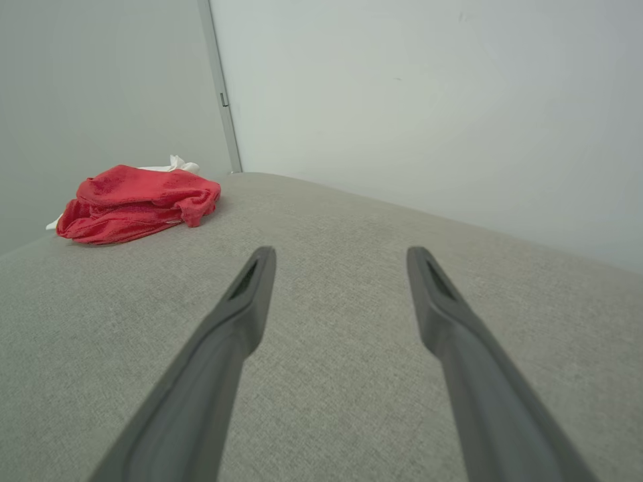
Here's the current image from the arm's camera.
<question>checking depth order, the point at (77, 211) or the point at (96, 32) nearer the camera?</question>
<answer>The point at (77, 211)</answer>
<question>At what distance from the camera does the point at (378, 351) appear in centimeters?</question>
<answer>23.9 centimetres</answer>
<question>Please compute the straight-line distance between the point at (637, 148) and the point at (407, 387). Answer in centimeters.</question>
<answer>46.1 centimetres</answer>
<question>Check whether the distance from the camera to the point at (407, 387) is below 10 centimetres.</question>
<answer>No</answer>
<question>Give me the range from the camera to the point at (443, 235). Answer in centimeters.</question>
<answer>39.3 centimetres</answer>
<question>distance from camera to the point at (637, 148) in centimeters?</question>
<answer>39.6 centimetres</answer>
